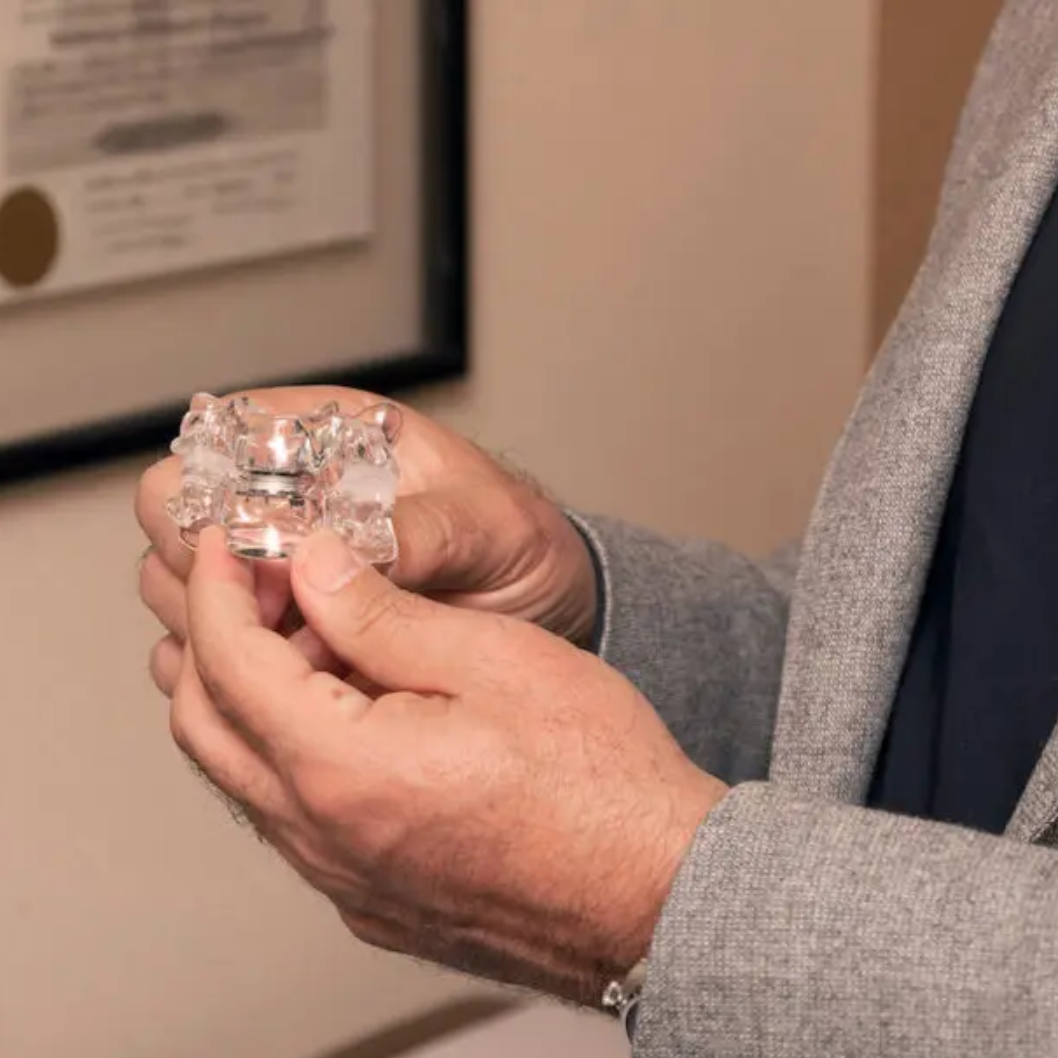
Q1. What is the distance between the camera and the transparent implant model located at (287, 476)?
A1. 933 millimeters

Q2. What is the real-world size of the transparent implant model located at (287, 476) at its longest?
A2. 60 millimeters

